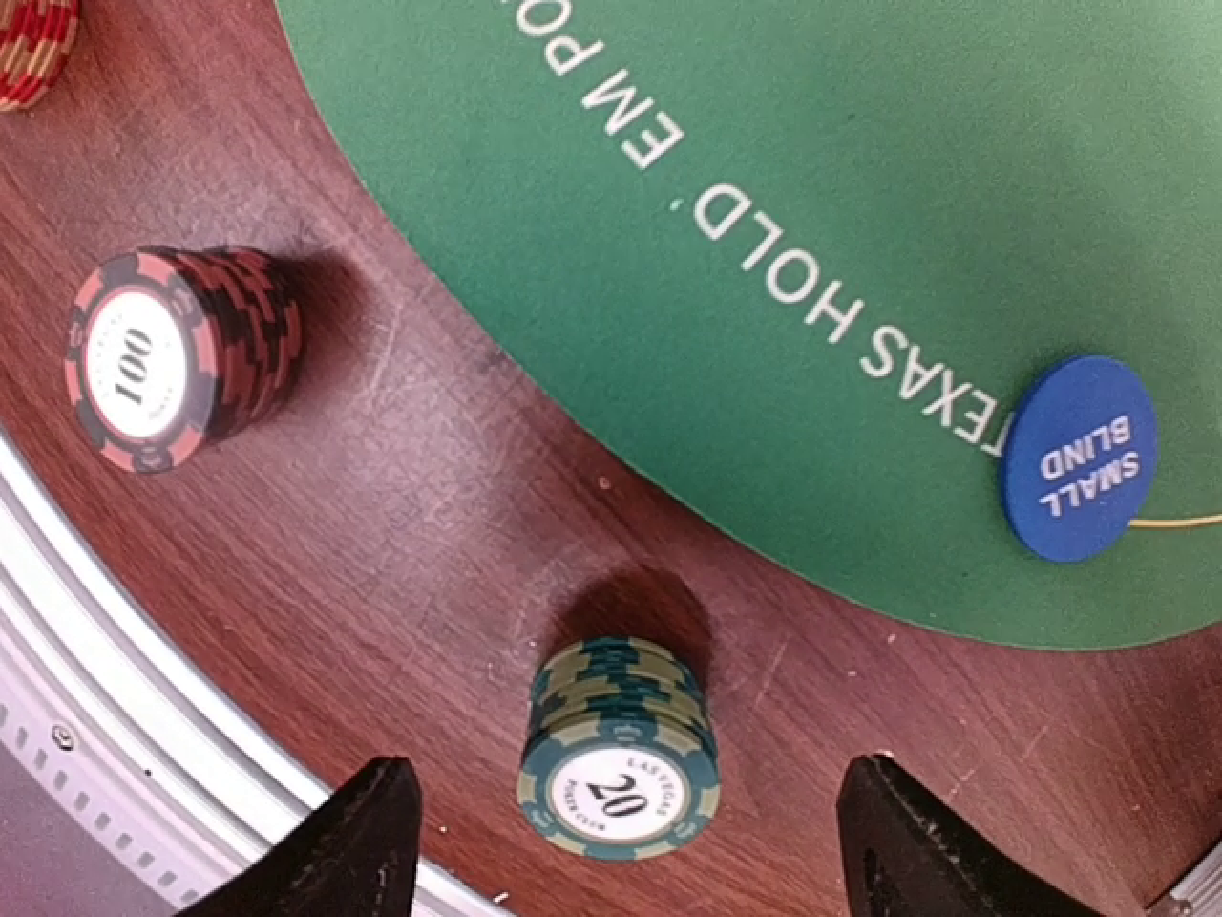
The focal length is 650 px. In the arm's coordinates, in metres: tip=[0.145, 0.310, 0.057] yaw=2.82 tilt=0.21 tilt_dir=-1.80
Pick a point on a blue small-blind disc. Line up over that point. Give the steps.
Blue small-blind disc: pixel (1079, 459)
Spot straight below the gripper: (632, 737)
Gap right in the picture ≈ 0.101 m
Gap up in the picture ≈ 0.044 m
Picture right, in the arm's axes = (cos(yaw), sin(yaw)) = (cos(2.82), sin(2.82)) = (-0.949, 0.316)
Picture up, in the arm's axes = (-sin(yaw), cos(yaw)) = (-0.316, -0.949)
Move = gap right × picture right + gap up × picture up = 0.101 × (-0.949, 0.316) + 0.044 × (-0.316, -0.949) = (-0.110, -0.010) m
Goal = tip + move = (0.145, 0.310) + (-0.110, -0.010) = (0.035, 0.300) m
Distance to move = √((-0.110)² + (-0.010)²) = 0.110 m
Lined up to begin with (within 0.02 m)? 0.110 ≥ 0.02, so no
